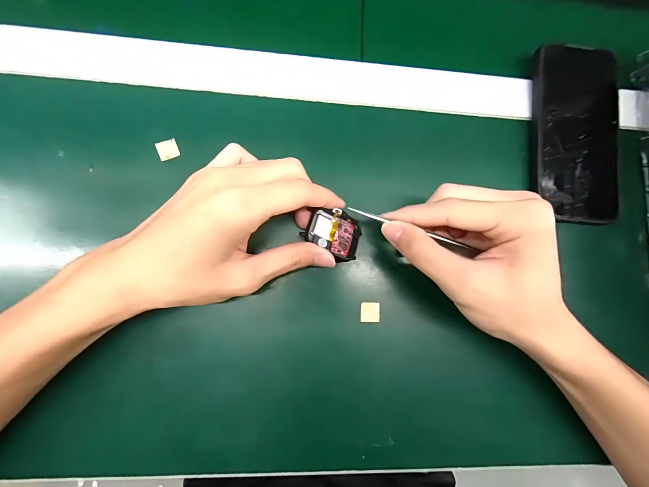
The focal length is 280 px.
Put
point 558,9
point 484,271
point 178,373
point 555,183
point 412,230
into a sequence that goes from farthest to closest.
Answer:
point 558,9 → point 555,183 → point 178,373 → point 412,230 → point 484,271

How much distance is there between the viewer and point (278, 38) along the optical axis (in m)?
1.435

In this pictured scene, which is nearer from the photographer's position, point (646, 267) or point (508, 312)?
point (508, 312)

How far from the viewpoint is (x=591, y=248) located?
305 millimetres

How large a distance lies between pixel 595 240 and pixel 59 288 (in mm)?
465

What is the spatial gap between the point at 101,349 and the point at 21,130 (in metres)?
0.847

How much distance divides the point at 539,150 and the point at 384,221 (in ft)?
0.540

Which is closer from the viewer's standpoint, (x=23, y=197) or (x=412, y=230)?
(x=412, y=230)

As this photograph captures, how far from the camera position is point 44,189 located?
779 millimetres

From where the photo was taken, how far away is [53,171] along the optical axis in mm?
772

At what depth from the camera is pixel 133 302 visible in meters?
0.169

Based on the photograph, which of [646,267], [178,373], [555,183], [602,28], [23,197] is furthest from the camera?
[23,197]

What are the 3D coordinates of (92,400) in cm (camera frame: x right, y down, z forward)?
(-16.0, 10.9, 19.6)

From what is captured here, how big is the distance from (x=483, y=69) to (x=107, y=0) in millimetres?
1241

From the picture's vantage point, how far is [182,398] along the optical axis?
0.219 m

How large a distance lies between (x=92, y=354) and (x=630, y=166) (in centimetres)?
49.5

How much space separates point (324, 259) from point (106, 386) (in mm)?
176

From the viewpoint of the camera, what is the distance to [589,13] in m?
0.500

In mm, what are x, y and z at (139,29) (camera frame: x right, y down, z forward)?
(-707, -816, 1083)

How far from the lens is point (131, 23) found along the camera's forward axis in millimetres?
1056

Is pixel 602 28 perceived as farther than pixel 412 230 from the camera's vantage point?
Yes

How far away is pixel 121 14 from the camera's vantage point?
1027 millimetres

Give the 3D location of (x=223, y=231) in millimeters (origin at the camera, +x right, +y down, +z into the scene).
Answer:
(-58, -7, 164)
